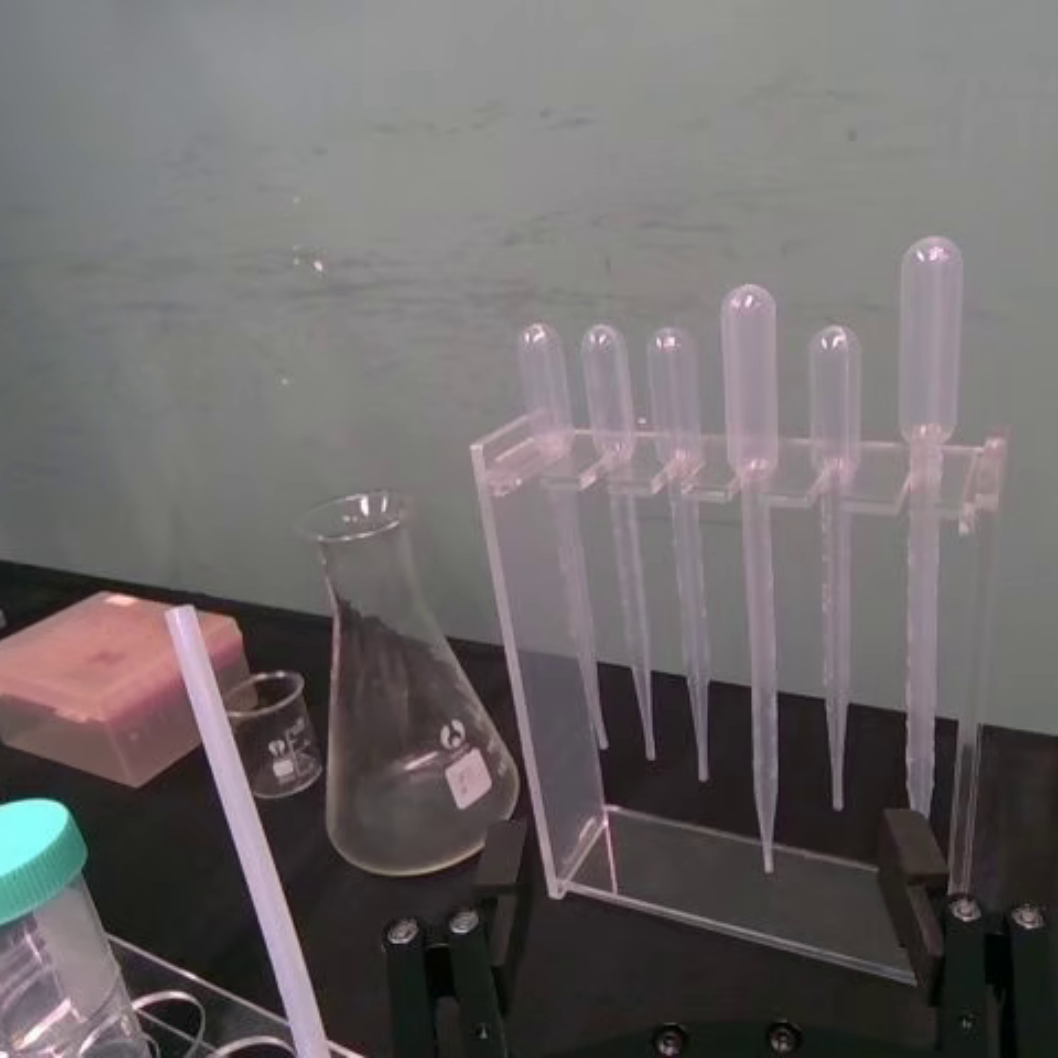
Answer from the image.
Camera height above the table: 268 millimetres.
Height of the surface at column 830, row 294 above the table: 159 millimetres.
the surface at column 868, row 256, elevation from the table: 185 millimetres.
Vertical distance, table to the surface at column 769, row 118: 278 millimetres.
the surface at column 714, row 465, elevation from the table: 181 millimetres.
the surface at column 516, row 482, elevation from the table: 174 millimetres.
